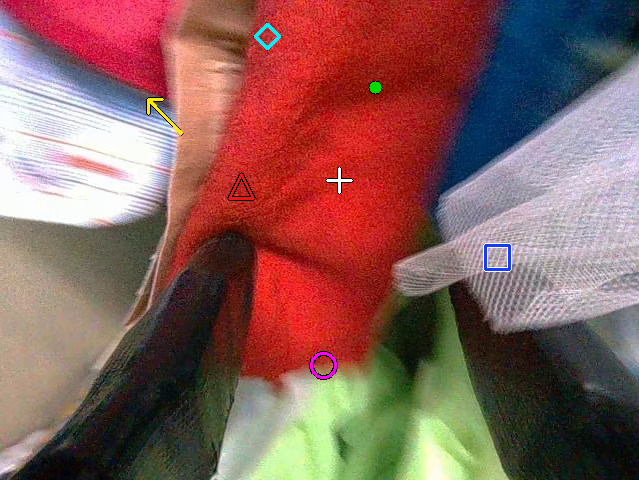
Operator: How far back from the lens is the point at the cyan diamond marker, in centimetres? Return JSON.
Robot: {"answer_cm": 8.2}
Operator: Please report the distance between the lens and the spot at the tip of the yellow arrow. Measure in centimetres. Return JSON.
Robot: {"answer_cm": 10.4}
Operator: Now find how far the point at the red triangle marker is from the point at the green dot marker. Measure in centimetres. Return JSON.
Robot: {"answer_cm": 3.7}
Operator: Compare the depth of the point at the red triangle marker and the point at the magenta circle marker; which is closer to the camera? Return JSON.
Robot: {"answer": "point at the red triangle marker"}
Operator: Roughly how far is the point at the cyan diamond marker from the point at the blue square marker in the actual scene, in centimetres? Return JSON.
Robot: {"answer_cm": 6.2}
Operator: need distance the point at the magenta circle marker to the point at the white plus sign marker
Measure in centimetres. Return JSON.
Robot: {"answer_cm": 5.6}
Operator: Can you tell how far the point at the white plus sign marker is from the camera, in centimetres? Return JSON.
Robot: {"answer_cm": 10.0}
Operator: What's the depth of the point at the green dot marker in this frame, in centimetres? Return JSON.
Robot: {"answer_cm": 9.0}
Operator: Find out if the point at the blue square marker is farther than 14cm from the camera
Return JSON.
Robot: {"answer": false}
